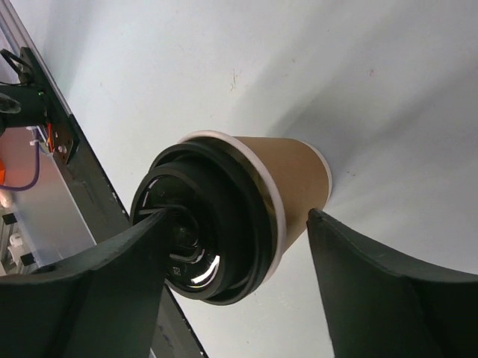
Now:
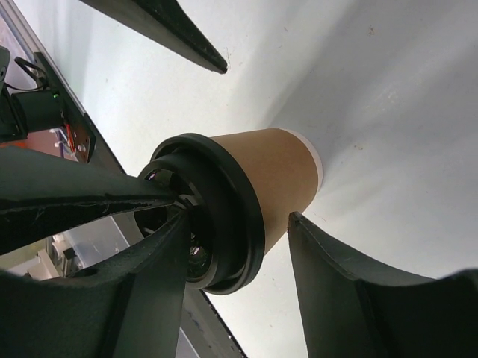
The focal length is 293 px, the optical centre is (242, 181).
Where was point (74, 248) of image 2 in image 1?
[33, 254]
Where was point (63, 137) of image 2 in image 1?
[41, 136]
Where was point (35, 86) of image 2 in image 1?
[17, 80]
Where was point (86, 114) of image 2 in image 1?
[72, 115]
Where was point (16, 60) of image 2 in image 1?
[2, 52]
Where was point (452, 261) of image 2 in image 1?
hidden
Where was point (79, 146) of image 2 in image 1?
[60, 147]
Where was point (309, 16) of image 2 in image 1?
[316, 52]
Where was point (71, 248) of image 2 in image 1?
[30, 254]
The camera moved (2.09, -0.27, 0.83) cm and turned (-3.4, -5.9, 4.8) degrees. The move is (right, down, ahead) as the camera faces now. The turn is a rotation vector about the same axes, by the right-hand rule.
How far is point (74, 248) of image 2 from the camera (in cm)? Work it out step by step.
Same point in image 1: (33, 254)
Lens distortion: small
With the camera's turn undone = (33, 254) rotated by (3.4, 5.9, -4.8) degrees = (83, 246)
Shift in x = 83 − 74 = 9 px, too small to triangulate
Depth ≈ 79.3 cm
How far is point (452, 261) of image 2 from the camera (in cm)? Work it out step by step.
Same point in image 1: hidden, so can't triangulate
Depth ≈ 16.7 cm
